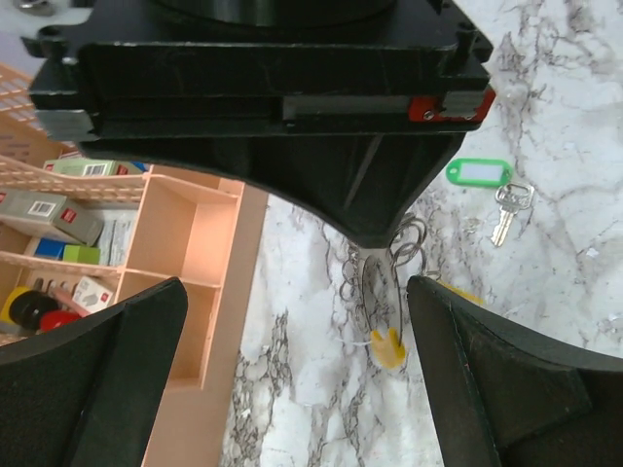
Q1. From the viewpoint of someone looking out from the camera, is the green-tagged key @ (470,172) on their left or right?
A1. right

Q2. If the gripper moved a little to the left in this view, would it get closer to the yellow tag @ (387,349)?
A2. no

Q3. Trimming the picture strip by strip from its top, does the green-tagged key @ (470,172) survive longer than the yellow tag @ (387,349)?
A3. no

